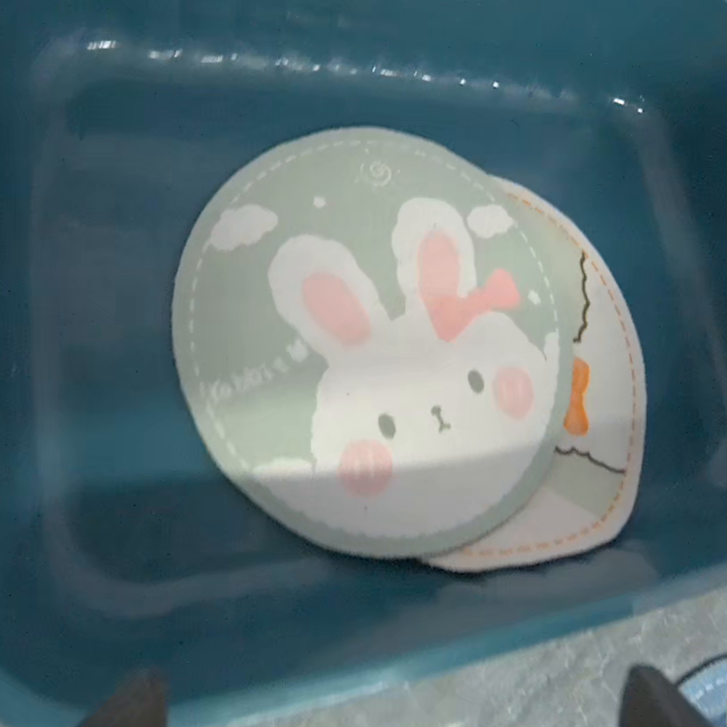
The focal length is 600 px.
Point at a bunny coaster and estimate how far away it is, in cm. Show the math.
Position in the image: (380, 305)
Edges: (332, 548), (412, 137)
Apparent span = √((412 − 332)² + (548 − 137)²) = 419 px
Actual span ≈ 17.8 cm
Depth = focal length × actual span / apparent span = 600 × 17.8 / 419 = 25.5 cm
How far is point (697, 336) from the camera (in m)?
0.316
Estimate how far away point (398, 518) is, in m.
0.239
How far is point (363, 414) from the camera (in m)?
0.248
